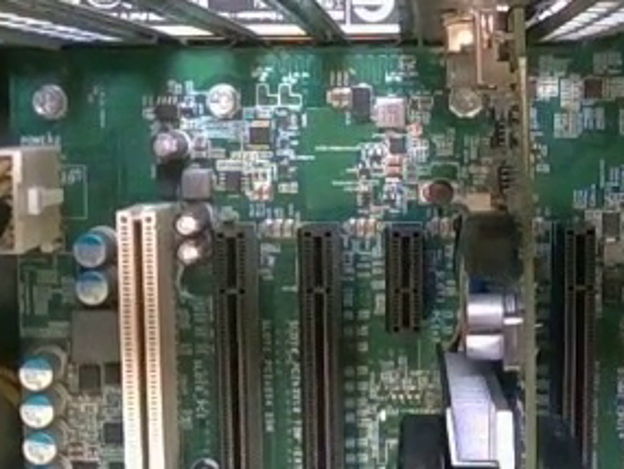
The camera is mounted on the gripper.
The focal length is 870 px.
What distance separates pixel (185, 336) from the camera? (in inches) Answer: 8.6 inches
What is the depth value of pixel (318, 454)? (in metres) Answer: 0.217 metres
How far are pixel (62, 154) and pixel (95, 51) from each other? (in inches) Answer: 1.0 inches
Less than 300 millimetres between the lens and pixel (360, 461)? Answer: Yes
